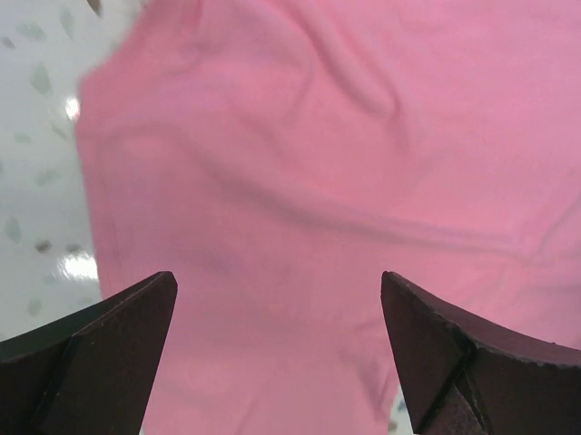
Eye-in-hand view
Point (187, 175) lies at roughly 22.8 centimeters from the camera.
Relative to the camera, point (163, 199) sits at a depth of 22.6 centimeters.
The depth at point (22, 95) is 20.0 centimeters.
The direct distance between point (438, 147) and point (172, 152) works out to 19.4 centimeters.
Going straight from point (423, 197) to point (163, 199) covers 18.9 centimeters.
The depth of point (423, 197) is 27.2 centimeters.
